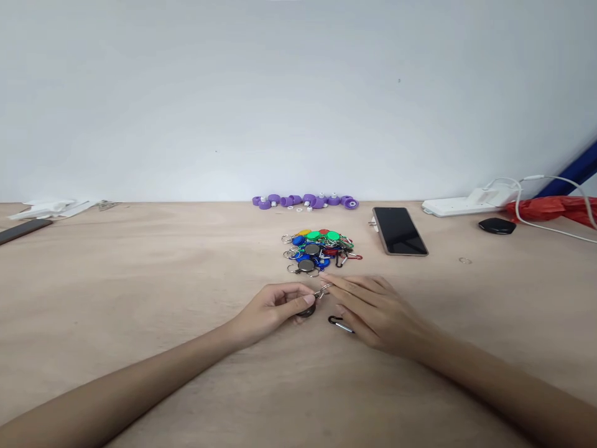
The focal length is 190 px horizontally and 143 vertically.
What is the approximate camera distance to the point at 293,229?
1.595 feet

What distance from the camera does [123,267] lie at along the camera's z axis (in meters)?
0.372

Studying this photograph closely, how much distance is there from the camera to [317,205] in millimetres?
565

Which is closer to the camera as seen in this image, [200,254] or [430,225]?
[200,254]

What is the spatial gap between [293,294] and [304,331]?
0.064 metres

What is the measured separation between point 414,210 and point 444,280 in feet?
0.977

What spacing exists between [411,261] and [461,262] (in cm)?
9.3

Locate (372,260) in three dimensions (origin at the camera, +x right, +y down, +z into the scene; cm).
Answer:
(14.6, 9.6, 39.5)

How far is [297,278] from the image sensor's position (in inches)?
14.05

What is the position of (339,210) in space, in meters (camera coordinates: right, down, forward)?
(0.119, -0.053, 0.581)

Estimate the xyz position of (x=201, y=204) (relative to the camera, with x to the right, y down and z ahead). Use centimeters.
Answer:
(-34.0, -9.2, 64.8)

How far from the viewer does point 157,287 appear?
33.5cm

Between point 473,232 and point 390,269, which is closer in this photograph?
point 390,269

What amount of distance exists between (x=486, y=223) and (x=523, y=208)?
0.275 ft

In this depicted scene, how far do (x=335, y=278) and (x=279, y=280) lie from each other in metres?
0.121

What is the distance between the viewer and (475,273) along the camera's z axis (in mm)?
374

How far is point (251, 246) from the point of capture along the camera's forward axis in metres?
0.427

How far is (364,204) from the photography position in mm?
610

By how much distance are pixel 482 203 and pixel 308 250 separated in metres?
0.521

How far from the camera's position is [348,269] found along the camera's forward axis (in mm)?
372

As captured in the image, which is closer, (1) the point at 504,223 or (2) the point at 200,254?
(2) the point at 200,254
